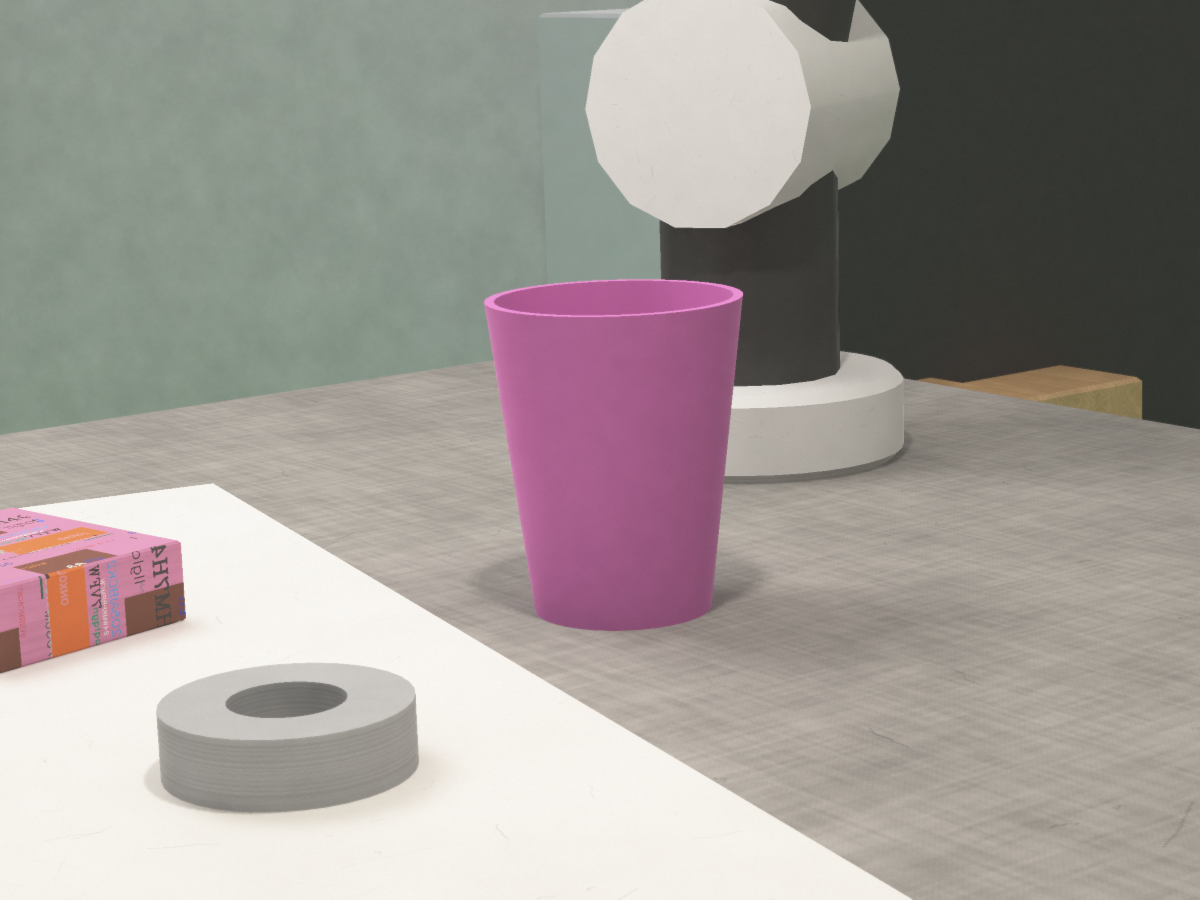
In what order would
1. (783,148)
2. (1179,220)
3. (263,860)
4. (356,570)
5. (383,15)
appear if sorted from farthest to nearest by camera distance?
(383,15), (1179,220), (783,148), (356,570), (263,860)

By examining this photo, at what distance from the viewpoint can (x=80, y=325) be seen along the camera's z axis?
3354mm

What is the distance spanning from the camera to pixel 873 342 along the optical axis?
243.8cm

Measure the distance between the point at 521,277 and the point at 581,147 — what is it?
24.17 inches

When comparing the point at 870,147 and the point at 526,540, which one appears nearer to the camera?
the point at 526,540

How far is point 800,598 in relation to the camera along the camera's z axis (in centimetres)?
81.2

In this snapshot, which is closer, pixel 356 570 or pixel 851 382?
pixel 356 570

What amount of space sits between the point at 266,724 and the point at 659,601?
18.0 centimetres

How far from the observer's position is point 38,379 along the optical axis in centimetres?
338.4

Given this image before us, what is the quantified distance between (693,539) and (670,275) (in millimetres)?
249

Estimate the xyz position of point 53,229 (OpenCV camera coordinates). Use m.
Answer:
(-0.730, -0.294, 3.334)

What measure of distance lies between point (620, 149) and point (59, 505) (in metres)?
0.262

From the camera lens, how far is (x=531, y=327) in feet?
2.489

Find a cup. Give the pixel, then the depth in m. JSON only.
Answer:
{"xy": [618, 442], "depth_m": 0.761}

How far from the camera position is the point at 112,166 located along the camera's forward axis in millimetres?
3297

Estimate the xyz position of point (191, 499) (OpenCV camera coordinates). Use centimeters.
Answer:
(-16.1, 2.0, 98.7)

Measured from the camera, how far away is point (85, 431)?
113.7cm

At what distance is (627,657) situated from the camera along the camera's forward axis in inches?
29.61
